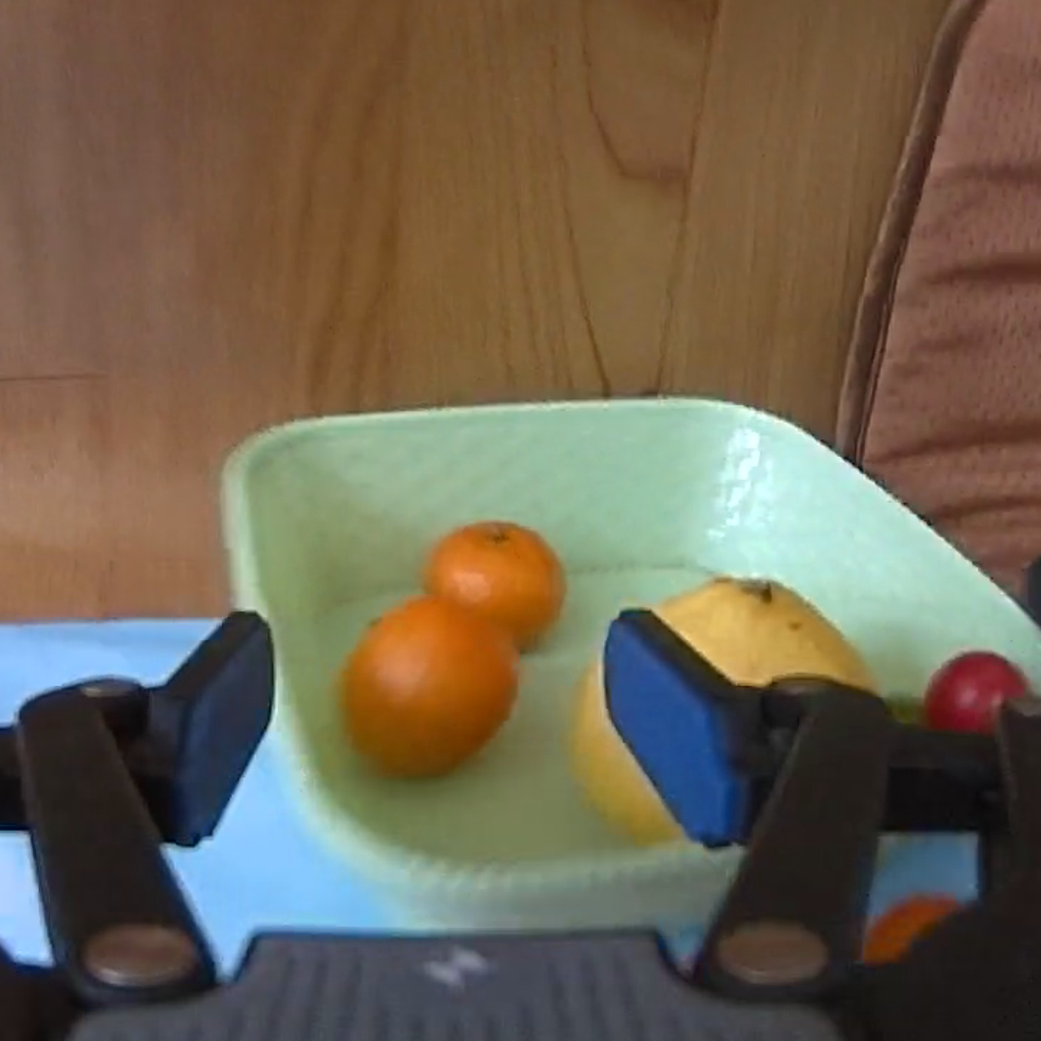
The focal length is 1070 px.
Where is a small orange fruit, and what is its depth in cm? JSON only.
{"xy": [431, 679], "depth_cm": 22.3}
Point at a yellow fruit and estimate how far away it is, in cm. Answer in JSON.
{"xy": [758, 633], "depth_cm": 19.8}
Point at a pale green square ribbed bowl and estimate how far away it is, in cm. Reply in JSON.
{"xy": [655, 499], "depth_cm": 32.3}
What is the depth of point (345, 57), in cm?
26.8
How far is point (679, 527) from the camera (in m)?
0.324
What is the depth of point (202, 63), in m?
0.260
